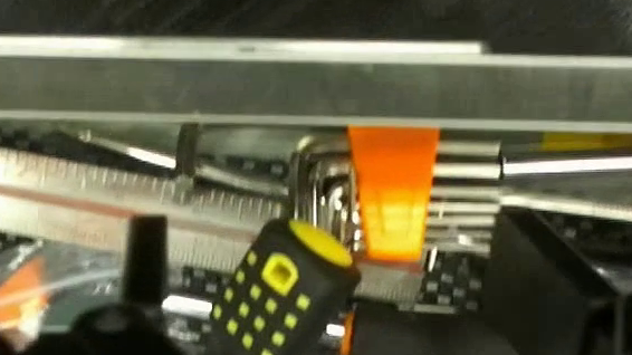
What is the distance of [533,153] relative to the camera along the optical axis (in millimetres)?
306

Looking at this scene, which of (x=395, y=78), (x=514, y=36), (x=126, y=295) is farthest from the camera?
(x=514, y=36)

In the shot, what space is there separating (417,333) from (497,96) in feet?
0.323

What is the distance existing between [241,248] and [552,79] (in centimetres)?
12.0

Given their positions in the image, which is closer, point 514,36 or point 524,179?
point 524,179

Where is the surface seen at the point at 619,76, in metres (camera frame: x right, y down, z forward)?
(0.091, -0.030, 0.265)

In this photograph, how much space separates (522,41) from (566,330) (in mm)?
889

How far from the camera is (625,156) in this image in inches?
11.96

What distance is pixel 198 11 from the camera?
0.942 metres

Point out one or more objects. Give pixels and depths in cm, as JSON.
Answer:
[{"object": "drawer", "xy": [60, 85], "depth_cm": 26.0}, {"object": "screwdriver", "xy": [284, 299], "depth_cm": 29.3}]

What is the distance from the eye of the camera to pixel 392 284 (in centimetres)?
31.1

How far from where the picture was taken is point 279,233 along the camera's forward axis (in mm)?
292

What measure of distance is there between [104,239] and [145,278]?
0.552 ft

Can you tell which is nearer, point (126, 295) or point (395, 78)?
point (126, 295)

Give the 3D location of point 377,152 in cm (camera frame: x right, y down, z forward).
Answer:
(2.1, -0.8, 29.5)

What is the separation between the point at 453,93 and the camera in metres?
0.262

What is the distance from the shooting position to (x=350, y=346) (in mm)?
314

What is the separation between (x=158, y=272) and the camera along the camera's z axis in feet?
0.455
